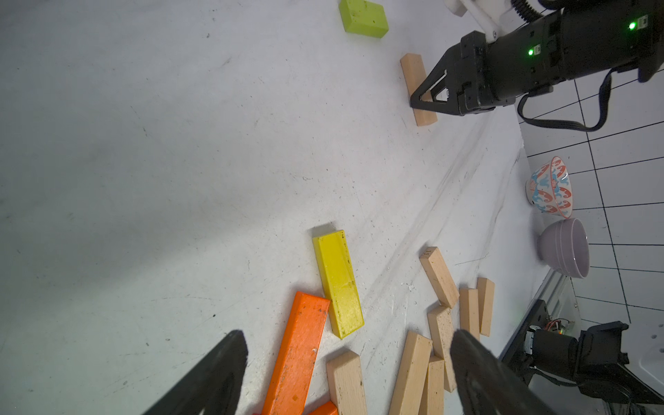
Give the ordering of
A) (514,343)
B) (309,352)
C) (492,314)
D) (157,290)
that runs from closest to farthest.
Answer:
(157,290) < (309,352) < (492,314) < (514,343)

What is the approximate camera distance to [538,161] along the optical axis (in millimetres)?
583

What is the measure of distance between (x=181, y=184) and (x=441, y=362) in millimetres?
320

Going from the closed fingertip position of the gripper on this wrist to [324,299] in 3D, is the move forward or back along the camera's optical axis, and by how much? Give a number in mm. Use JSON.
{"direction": "forward", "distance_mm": 111}

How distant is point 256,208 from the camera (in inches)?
7.70

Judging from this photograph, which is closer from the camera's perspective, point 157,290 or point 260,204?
point 157,290

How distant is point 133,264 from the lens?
150 mm

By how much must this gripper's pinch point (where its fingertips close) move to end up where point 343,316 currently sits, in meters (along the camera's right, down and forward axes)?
(0.000, 0.042, 0.118)

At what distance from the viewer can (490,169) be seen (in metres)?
0.426

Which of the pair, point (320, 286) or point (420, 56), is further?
point (420, 56)

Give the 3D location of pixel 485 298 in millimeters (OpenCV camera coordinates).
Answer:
(211, 125, 347)

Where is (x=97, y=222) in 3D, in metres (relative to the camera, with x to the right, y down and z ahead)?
(-0.151, 0.008, 0.143)

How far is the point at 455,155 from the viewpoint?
36.8 cm

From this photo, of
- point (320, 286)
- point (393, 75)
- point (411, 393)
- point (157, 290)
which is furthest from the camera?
point (393, 75)

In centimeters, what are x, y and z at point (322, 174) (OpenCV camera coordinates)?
(-2.1, -3.2, 23.4)

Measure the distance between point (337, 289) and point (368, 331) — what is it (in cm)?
6.7

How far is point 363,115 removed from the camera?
0.272 m

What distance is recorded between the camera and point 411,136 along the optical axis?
1.032ft

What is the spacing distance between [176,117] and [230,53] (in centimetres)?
7.2

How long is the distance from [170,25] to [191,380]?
0.223 metres

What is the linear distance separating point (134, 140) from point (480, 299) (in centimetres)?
43.1

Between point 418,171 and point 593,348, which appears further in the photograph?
point 593,348

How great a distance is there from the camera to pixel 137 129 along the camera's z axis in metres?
0.159

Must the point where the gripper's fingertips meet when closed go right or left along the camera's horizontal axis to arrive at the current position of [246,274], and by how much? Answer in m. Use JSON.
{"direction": "left", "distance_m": 0.077}

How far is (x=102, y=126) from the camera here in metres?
0.149

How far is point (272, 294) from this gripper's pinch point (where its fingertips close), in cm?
11.7

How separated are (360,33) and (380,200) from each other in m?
0.189
